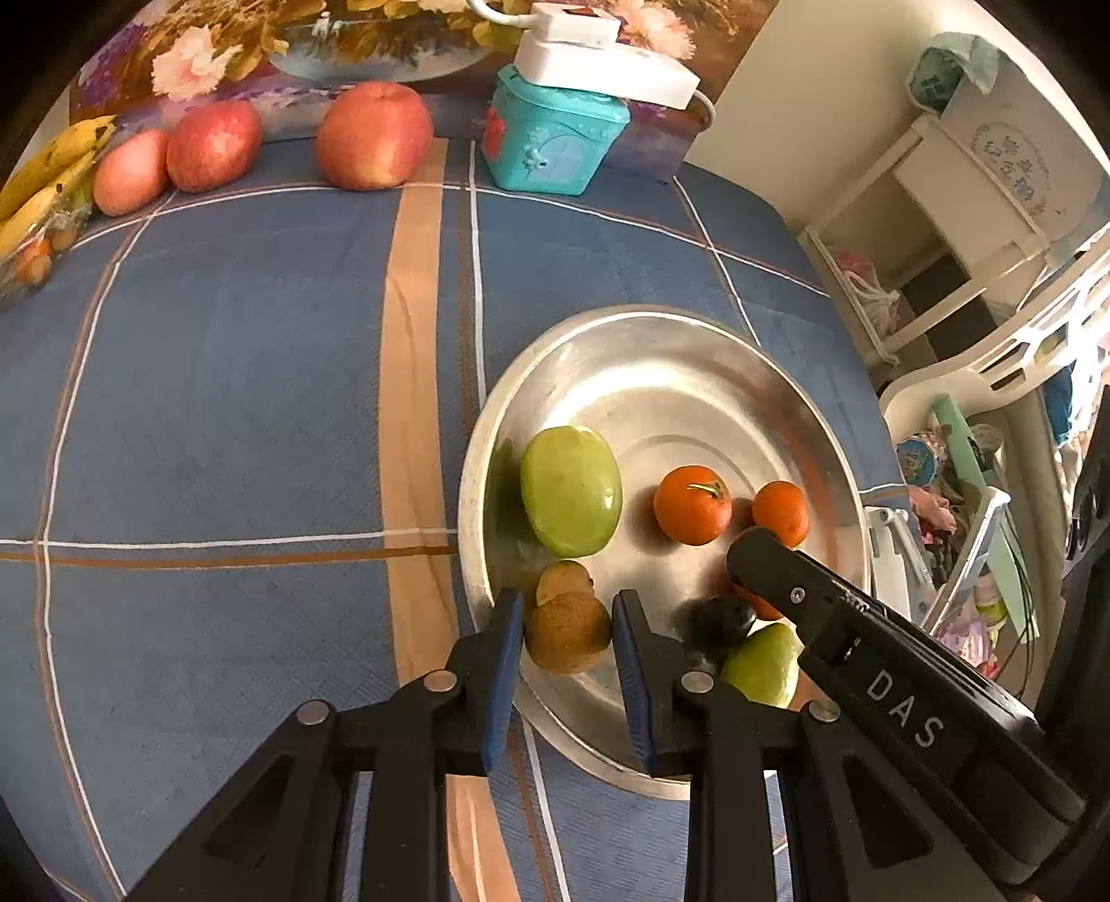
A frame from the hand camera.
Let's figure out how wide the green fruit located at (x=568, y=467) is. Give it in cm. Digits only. 3.6
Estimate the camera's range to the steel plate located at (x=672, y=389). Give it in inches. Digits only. 8.8
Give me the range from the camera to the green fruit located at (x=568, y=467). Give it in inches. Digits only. 6.0
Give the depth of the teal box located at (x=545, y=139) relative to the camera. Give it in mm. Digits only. 202
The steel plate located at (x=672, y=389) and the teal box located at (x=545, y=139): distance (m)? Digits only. 0.182
